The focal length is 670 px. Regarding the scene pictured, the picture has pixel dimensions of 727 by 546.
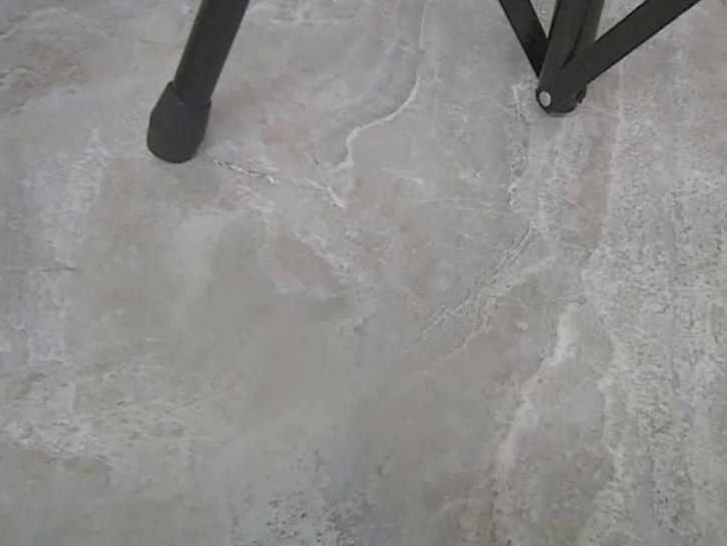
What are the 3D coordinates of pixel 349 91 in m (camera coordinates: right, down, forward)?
(-0.004, -0.077, 0.308)

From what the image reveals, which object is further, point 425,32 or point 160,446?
point 425,32

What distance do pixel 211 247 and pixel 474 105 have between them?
0.127m

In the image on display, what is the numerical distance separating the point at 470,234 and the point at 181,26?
17.7 cm

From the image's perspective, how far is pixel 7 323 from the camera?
0.785 ft

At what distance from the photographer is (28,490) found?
207 mm

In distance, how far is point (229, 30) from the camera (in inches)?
9.44

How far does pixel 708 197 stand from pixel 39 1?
1.056ft

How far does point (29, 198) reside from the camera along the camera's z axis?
0.889ft

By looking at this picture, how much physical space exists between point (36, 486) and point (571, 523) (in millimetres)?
142

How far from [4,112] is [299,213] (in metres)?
0.125

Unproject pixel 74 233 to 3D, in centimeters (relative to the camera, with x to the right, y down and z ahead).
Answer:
(-9.4, -1.5, 26.1)

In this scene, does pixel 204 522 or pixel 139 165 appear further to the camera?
pixel 139 165

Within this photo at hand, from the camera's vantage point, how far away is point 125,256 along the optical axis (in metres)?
0.254

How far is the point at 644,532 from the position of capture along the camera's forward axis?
0.185 meters

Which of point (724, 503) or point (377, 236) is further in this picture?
point (377, 236)

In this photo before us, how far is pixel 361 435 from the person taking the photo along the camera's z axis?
0.209 m

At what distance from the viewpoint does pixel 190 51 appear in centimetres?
24.7

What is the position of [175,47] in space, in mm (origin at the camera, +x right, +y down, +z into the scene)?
(-81, -97, 327)

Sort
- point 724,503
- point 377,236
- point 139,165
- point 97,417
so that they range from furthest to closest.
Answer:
point 139,165, point 377,236, point 97,417, point 724,503

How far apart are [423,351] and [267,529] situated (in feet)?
0.212

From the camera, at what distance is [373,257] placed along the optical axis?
0.820ft

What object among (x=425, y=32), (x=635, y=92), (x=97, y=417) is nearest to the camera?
(x=97, y=417)
